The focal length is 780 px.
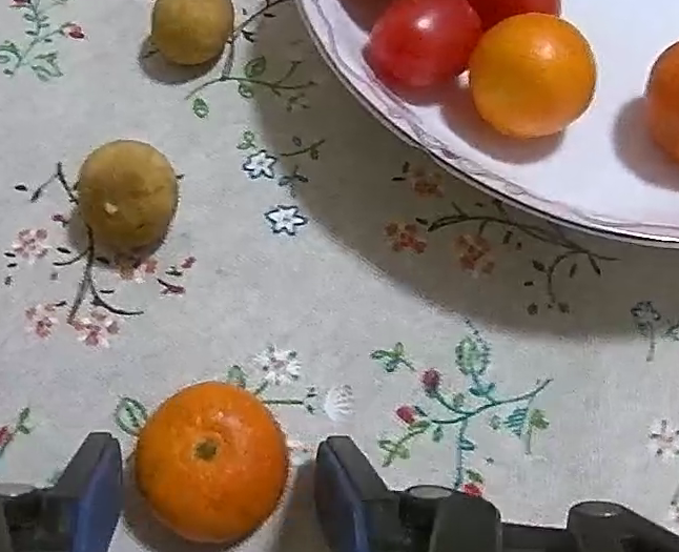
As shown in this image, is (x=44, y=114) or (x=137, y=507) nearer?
(x=137, y=507)

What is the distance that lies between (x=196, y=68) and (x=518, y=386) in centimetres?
13.0

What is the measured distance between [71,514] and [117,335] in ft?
0.289

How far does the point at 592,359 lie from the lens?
0.613ft

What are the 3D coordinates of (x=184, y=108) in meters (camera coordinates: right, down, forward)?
(-0.044, -0.048, 0.220)

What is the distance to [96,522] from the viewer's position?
4.33 inches

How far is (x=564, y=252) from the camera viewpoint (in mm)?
200

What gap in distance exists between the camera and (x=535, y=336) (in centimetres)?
19.0

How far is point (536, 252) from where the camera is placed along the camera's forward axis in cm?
20.0

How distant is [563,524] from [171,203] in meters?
0.120

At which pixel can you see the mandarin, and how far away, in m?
(211, 461), 0.139 m

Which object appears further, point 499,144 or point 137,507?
point 499,144

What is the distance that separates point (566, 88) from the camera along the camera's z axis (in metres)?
0.188

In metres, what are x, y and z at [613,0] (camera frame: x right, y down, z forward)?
(0.094, -0.090, 0.240)

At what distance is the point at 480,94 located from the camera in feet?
0.642

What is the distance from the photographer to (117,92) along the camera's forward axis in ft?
0.728

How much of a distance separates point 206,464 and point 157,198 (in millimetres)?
72
